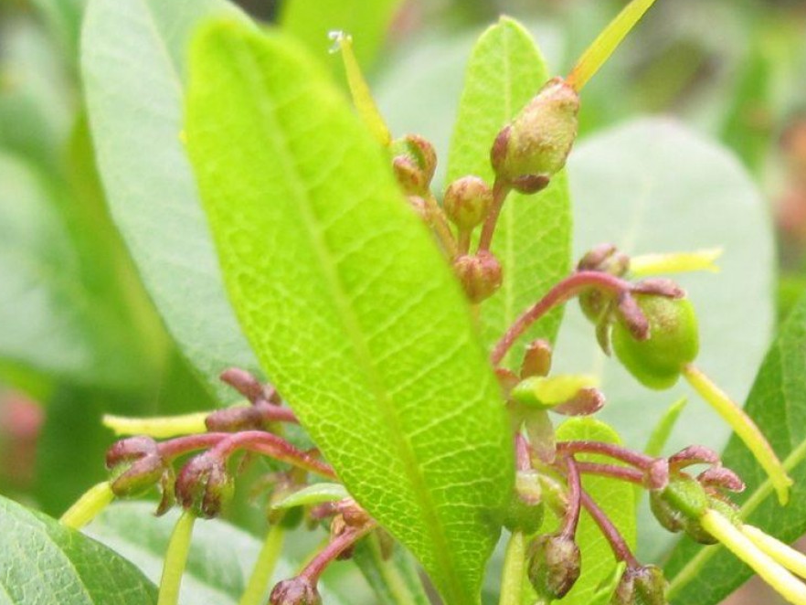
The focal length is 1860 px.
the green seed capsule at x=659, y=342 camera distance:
0.08 m.
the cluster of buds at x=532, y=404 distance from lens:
0.08 m.
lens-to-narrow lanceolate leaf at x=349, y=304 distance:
0.07 m.
